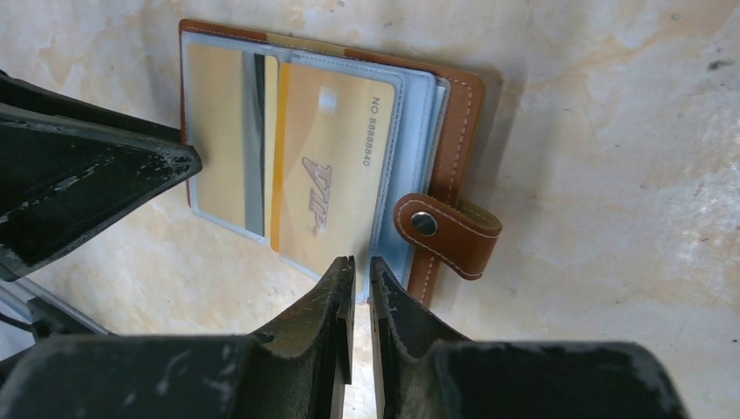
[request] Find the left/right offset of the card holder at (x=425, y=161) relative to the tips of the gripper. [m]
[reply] Right by 0.02 m
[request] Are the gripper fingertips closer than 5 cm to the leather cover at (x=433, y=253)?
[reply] Yes
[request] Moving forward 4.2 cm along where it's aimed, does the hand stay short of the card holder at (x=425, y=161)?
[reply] No
